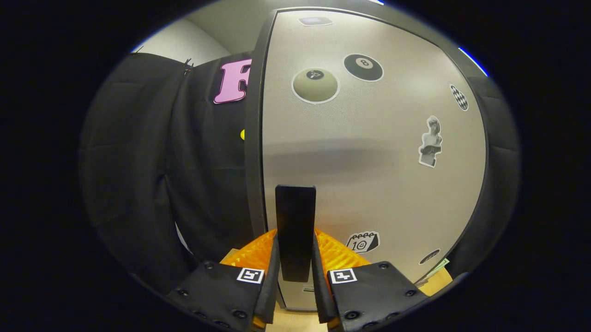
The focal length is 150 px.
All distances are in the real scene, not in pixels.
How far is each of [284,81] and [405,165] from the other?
160mm

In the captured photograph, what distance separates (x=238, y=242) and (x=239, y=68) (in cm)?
120.7

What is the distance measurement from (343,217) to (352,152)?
0.251 ft

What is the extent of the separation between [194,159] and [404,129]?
880 mm

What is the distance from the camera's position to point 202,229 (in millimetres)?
740

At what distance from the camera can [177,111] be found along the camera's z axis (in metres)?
0.64

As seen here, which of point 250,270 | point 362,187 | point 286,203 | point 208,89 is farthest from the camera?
point 208,89

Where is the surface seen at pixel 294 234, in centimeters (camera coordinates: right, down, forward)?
(-0.1, 6.1, 11.3)

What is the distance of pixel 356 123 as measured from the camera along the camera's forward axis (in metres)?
0.12

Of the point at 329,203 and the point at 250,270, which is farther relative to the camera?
the point at 329,203

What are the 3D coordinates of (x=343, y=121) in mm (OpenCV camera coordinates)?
(44, -51, 127)

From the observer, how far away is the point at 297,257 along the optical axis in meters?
0.12

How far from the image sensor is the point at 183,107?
2.106ft

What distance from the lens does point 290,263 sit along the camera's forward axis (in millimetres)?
119

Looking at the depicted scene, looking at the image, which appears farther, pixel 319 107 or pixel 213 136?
pixel 213 136

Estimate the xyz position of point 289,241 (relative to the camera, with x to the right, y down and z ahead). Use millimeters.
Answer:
(-6, 71, 115)

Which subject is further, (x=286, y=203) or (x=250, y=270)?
(x=286, y=203)

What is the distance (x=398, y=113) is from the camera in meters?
0.11

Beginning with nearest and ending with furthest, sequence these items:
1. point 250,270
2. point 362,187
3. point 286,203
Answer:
point 250,270, point 286,203, point 362,187

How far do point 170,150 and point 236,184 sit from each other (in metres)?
0.52

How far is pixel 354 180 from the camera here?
0.14 m

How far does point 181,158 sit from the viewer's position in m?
0.67

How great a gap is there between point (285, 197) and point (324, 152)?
61 mm
